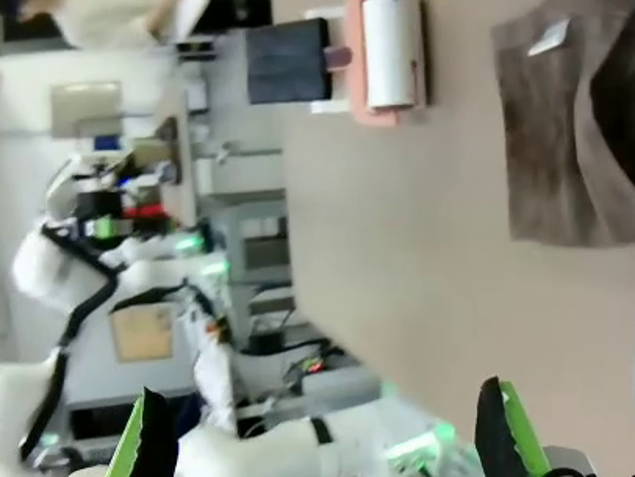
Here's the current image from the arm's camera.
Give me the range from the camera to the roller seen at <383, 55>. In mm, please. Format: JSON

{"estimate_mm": 506}

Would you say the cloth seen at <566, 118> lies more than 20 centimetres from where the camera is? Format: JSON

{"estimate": true}

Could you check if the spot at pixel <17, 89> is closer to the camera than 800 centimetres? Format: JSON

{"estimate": true}

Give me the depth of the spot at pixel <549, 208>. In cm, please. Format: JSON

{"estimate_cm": 37.5}

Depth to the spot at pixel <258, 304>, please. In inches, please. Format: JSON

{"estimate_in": 91.4}

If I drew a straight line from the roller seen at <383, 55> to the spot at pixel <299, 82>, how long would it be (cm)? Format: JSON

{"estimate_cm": 9.2}

